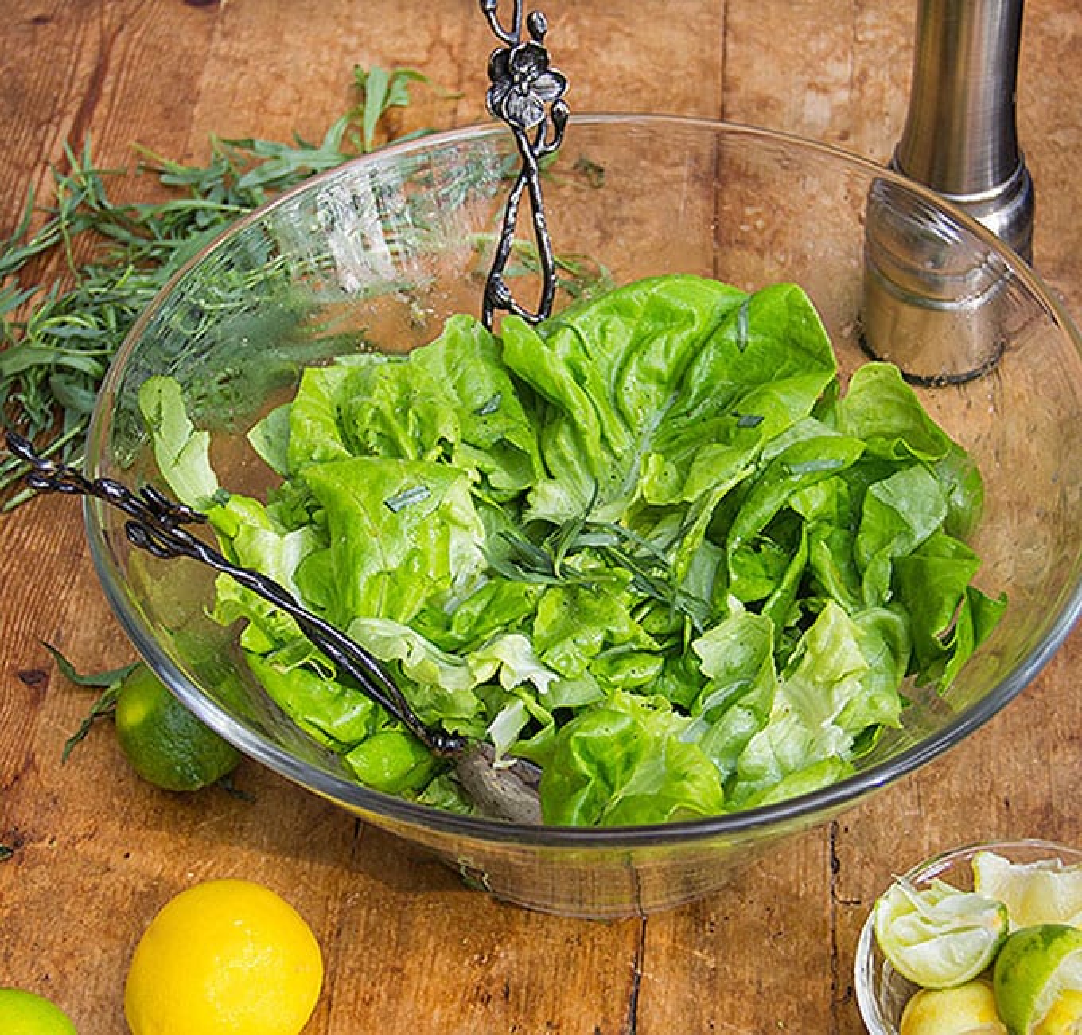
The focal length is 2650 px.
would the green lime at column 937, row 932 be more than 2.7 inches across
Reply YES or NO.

NO.

